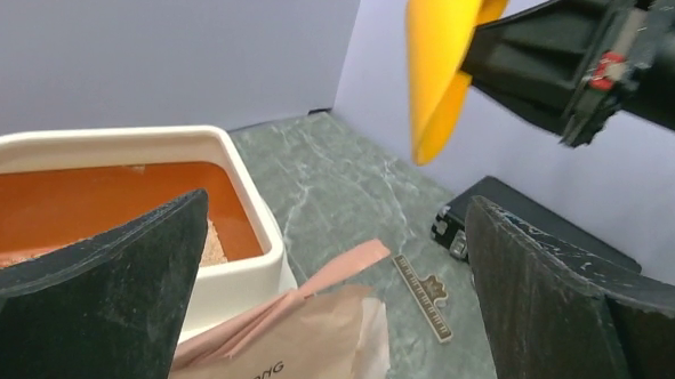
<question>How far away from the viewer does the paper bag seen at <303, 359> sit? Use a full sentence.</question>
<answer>The paper bag seen at <303, 359> appears at a camera distance of 10.0 inches.</answer>
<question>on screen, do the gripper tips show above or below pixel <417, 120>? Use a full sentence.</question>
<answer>The gripper tips appear below pixel <417, 120> in the photo.</answer>
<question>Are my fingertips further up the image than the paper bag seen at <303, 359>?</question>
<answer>Yes.</answer>
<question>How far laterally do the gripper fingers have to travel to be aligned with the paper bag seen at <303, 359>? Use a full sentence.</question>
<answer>For the fingers to line up with the paper bag seen at <303, 359>, the hand should shift 0.9 inches to the left.</answer>
